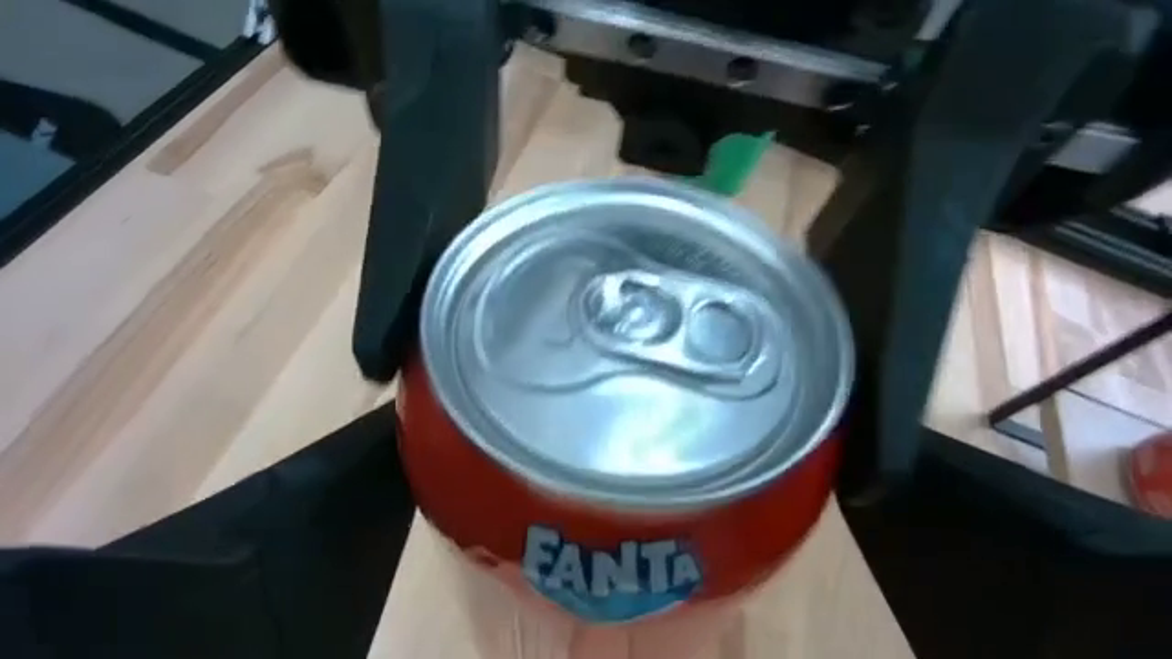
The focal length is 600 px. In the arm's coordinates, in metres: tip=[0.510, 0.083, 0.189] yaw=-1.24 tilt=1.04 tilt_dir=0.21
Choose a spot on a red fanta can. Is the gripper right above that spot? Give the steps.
Red fanta can: pixel (629, 374)
Spot straight below the gripper: (639, 427)
Offset right in the picture ~ -0.011 m
Offset up in the picture ~ -0.012 m (measured in the arm's xy plane; from this camera angle, the point appears above the landing spot)
Picture right, in the arm's axes = (cos(yaw), sin(yaw)) = (cos(-1.24), sin(-1.24)) = (0.325, -0.946)
Picture up, in the arm's axes = (-sin(yaw), cos(yaw)) = (0.946, 0.325)
Move = offset right * picture right + offset up * picture up = -0.011 * (0.325, -0.946) + (-0.012) * (0.946, 0.325) = (-0.015, 0.007) m
Target = tip + move = (0.510, 0.083) + (-0.015, 0.007) = (0.495, 0.090) m
Distance to move = sqrt((-0.015)**2 + 0.007**2) = 0.017 m
Lined up (within 0.02 m)? 0.017 < 0.02, so yes
